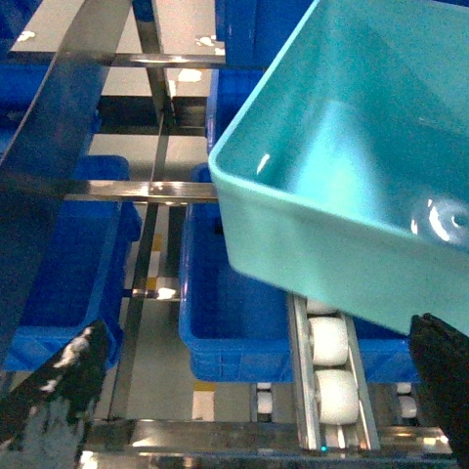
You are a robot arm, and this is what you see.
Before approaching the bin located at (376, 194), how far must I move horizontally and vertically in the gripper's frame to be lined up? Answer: 0.127 m to the right; 0.071 m down.
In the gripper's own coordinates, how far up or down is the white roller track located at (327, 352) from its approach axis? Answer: 0.113 m down.
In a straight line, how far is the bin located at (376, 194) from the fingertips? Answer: 0.289 m.
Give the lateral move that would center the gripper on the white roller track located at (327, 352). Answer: 0.055 m to the right.
